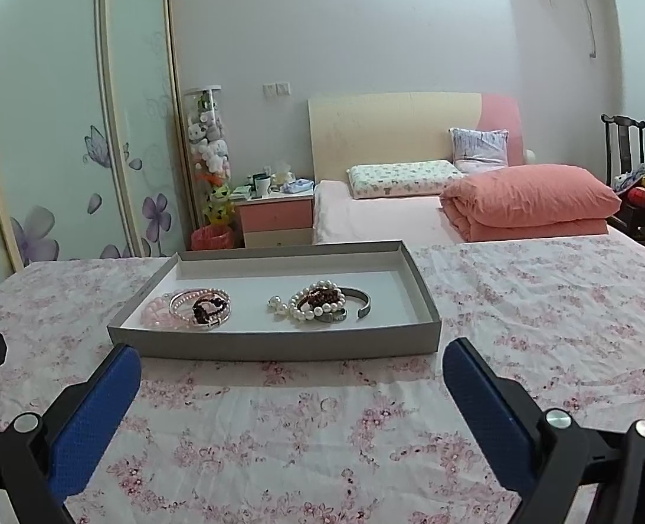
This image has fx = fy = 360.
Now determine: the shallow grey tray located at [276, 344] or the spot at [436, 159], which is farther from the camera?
spot at [436, 159]
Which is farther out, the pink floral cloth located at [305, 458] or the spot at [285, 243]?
spot at [285, 243]
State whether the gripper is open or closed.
The gripper is open, with a wide gap between its two fingers.
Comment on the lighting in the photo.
Bright, soft and fairly even
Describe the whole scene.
A bedroom is seen over a surface covered with a white cloth with a pink floral print, where a shallow grey box with a white interior holds bracelets and other small accessories. Behind it are a bed with a cream and pink headboard, a folded salmon-pink quilt, a small nightstand and a stack of plush toys. Two dark gripper fingers with blue pads reach in from the sides.
